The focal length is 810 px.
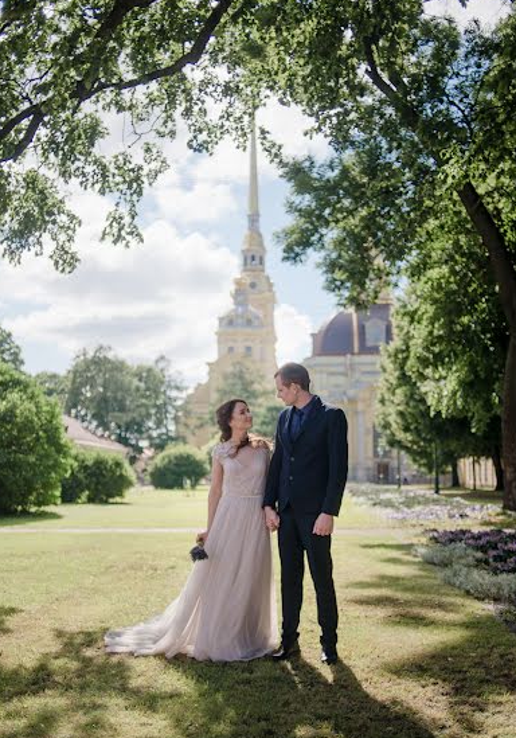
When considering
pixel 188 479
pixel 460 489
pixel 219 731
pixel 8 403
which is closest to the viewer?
pixel 219 731

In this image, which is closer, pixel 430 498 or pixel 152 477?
pixel 430 498

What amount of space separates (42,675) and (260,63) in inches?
495

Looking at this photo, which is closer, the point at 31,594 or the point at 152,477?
the point at 31,594

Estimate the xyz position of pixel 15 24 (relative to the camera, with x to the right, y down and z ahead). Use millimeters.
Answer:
(-3352, -4754, 11157)

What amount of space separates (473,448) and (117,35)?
2860cm

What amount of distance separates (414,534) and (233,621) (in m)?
12.2

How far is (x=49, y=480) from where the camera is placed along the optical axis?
28.1 m

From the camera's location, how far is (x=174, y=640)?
281 inches

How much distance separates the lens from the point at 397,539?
17655 millimetres

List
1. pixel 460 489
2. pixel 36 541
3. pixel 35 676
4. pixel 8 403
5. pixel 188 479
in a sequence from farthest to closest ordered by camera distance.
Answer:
pixel 188 479, pixel 460 489, pixel 8 403, pixel 36 541, pixel 35 676

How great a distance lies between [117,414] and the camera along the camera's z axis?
78.8 meters

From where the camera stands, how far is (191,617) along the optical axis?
23.7ft

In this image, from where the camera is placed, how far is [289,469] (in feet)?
23.2

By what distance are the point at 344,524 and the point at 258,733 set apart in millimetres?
17382

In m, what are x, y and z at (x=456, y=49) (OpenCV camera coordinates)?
(3.89, -6.28, 15.90)

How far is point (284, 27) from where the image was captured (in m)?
13.0

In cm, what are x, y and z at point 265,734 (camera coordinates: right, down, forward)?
(5, 229, 510)

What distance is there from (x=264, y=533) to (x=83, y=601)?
3.47 meters

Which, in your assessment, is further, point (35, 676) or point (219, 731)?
point (35, 676)

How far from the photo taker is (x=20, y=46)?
10.7 metres

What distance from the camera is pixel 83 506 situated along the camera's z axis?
3450 cm

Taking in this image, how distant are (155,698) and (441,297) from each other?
17919 millimetres
